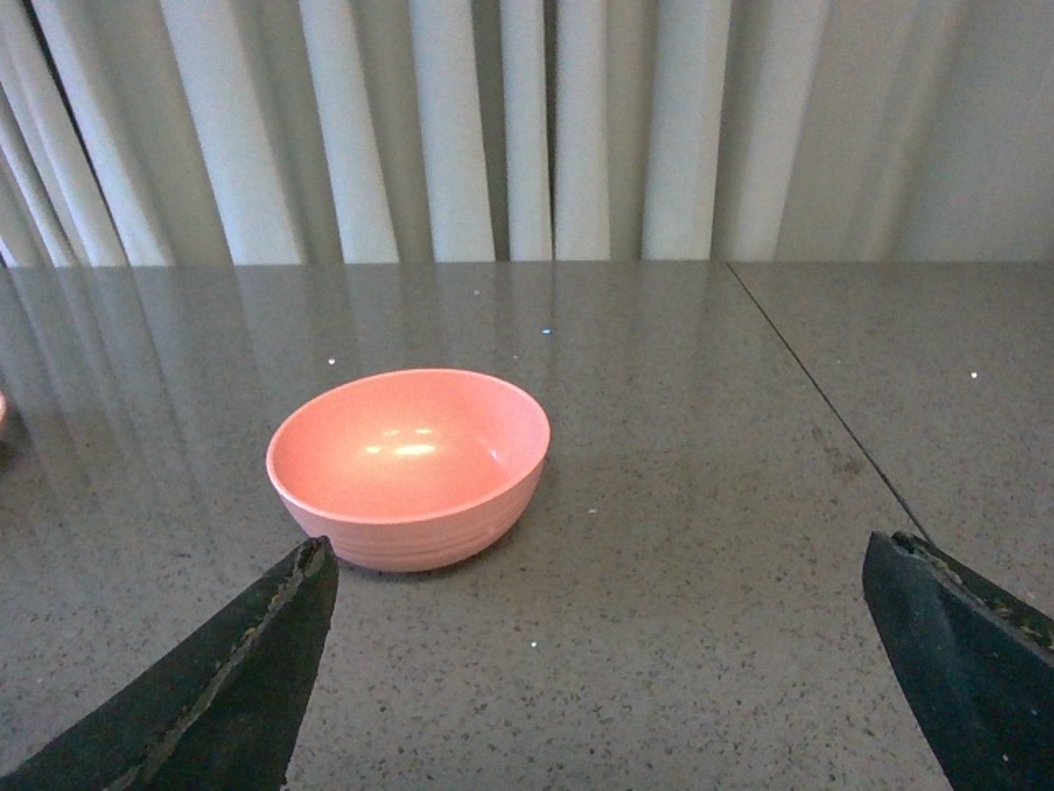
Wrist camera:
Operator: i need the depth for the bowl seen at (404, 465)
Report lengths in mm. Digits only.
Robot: 377
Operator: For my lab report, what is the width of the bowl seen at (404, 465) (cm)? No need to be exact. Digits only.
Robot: 12
